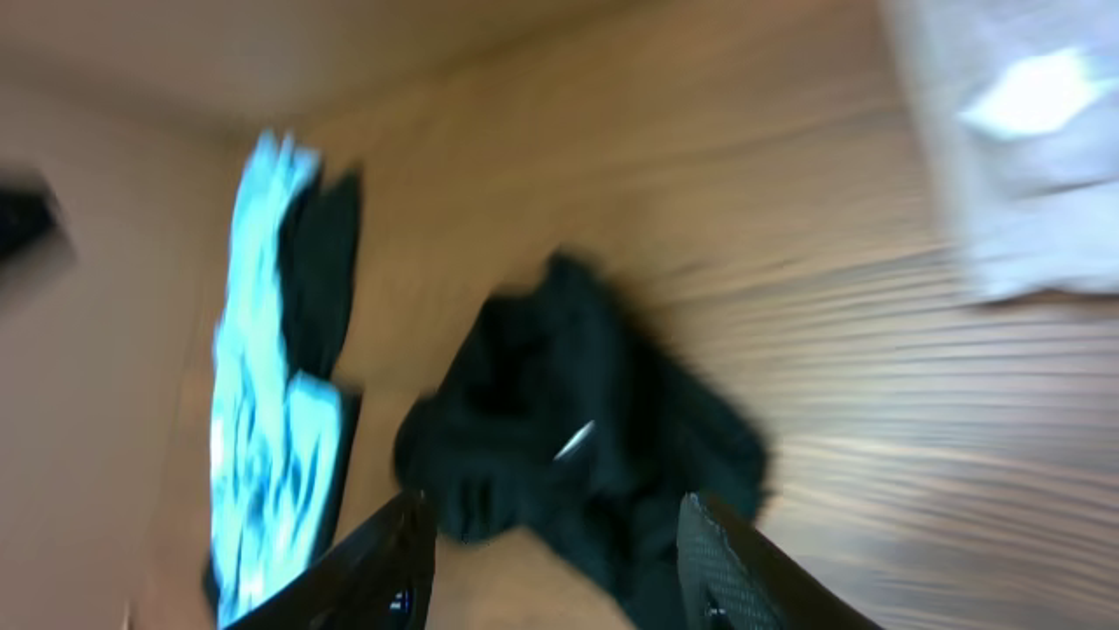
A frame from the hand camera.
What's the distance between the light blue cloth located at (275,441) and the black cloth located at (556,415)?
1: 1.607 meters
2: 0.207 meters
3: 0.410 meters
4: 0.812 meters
3: 0.410 meters
